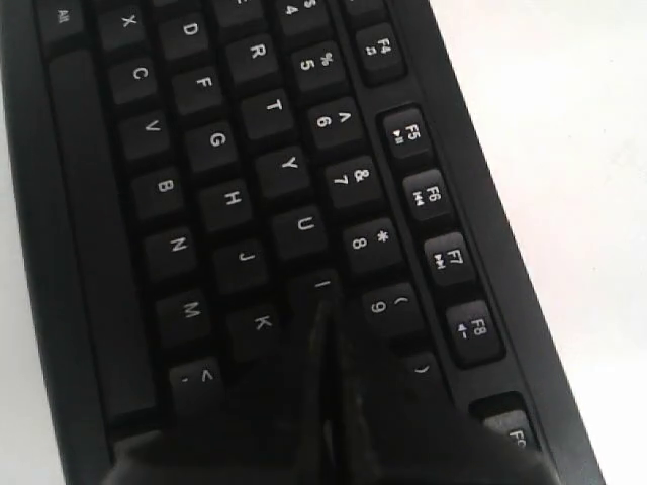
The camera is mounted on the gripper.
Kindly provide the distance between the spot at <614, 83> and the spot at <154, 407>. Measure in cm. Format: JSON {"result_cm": 18}
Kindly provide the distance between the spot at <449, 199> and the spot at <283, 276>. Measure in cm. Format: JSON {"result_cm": 5}
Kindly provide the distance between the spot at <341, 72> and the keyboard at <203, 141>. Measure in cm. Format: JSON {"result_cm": 5}
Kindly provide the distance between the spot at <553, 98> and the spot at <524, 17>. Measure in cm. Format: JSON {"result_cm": 3}
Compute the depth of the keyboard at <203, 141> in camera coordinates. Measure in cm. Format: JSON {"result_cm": 15}
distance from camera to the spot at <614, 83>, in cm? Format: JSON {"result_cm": 17}
